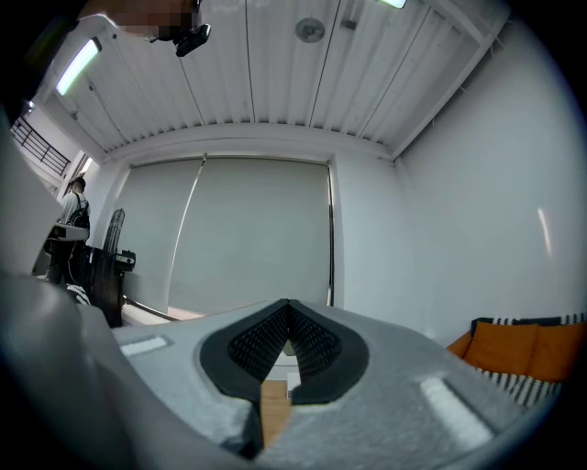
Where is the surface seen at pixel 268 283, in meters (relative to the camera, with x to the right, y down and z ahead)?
(-0.248, 0.481, 1.301)

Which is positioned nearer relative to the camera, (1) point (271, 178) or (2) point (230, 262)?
(2) point (230, 262)

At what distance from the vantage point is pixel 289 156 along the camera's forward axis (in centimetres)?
168.8

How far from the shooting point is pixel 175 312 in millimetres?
1076

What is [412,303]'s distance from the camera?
1152mm

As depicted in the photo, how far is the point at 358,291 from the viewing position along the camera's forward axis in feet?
3.756

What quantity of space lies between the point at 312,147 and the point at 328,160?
298mm

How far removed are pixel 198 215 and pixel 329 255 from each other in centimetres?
152.9

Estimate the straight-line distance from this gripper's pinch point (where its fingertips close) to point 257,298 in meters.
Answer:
1.323

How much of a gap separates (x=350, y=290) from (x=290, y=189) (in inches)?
49.63

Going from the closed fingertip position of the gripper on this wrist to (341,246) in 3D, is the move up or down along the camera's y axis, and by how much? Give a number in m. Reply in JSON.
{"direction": "down", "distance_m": 0.068}

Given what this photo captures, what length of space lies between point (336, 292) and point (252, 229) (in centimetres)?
105.7

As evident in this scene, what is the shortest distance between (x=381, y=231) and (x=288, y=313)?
1.555m

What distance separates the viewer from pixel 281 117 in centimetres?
144.9

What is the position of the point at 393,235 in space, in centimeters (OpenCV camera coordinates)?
(109.7, 1.7, 134.9)

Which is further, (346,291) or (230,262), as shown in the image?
(230,262)

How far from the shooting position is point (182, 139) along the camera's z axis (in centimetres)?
141.4

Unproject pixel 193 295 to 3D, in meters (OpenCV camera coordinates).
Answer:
(-1.008, 0.619, 1.163)

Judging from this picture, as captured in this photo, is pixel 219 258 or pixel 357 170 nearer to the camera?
pixel 219 258

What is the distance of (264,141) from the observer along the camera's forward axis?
1.537 metres

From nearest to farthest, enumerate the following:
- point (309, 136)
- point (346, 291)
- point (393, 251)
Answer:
point (346, 291) → point (393, 251) → point (309, 136)

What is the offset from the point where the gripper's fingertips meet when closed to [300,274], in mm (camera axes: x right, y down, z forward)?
(73, 358, 1253)

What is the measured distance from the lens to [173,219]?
1.335m

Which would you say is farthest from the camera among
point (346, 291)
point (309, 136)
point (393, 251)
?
point (309, 136)

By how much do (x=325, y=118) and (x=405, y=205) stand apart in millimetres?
1506

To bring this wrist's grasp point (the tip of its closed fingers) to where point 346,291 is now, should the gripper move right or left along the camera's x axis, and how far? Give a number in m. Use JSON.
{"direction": "right", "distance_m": 0.471}

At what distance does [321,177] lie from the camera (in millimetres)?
1717
